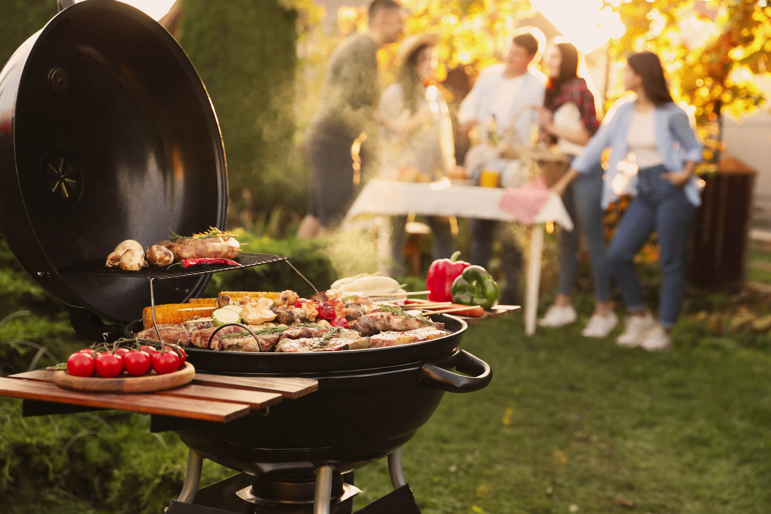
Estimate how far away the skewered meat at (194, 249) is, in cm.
195.0
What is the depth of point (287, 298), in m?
2.131
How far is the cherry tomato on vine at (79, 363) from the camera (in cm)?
142.5
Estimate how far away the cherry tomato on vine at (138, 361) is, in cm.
143.4
